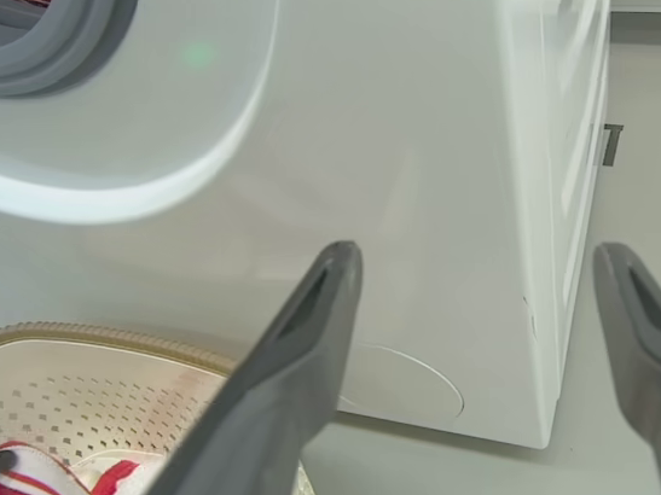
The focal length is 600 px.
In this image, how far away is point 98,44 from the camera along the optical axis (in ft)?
1.010

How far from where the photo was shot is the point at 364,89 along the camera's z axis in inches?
9.55

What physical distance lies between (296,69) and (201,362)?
22.3 cm

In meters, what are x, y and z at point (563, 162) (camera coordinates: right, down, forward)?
(0.144, -0.055, 0.354)

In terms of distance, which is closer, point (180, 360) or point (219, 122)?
point (219, 122)

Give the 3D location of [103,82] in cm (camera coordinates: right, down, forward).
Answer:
(-11.1, -8.3, 32.7)

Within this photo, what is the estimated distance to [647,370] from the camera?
82 millimetres

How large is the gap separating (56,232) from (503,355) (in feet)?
0.949

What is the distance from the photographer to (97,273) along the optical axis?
0.436 metres

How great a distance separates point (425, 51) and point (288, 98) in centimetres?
6.8

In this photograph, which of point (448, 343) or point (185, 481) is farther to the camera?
point (448, 343)

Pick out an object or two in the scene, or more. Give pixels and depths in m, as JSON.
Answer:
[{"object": "basket", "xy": [42, 339], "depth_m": 0.456}, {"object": "machine", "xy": [405, 73], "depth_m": 0.229}]

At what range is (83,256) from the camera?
0.424 metres

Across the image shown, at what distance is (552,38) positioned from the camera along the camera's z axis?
0.945 ft

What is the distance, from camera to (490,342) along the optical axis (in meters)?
0.333

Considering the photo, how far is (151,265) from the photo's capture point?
400mm

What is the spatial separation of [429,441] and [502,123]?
0.305 meters

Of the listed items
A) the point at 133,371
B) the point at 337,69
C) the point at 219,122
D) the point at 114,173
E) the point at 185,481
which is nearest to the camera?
the point at 185,481
